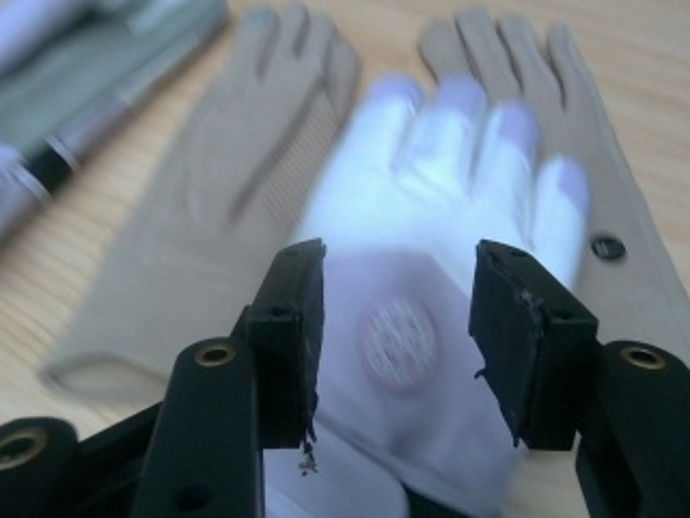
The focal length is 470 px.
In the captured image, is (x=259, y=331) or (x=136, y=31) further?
(x=136, y=31)

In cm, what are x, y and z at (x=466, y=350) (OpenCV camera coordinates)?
(3.6, 2.7, 13.7)

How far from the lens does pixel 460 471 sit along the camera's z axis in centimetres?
12.1

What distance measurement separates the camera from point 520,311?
0.270 feet

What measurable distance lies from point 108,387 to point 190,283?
51 mm

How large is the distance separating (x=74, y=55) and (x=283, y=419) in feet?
0.815

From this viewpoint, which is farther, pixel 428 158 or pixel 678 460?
pixel 428 158

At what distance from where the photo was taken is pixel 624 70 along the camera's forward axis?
27.3 centimetres

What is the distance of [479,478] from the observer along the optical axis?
0.121 meters

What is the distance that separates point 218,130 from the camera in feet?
0.772

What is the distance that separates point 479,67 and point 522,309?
20.6 cm

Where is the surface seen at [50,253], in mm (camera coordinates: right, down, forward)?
(-134, -2, 214)

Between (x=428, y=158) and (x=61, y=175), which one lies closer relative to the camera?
(x=428, y=158)

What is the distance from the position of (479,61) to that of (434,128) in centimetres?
8.7

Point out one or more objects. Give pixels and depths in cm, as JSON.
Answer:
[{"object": "tan gloves", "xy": [253, 152], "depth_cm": 21.9}]

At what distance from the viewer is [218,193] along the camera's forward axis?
0.219 metres

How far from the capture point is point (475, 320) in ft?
0.356

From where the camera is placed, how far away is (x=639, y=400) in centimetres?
6.0
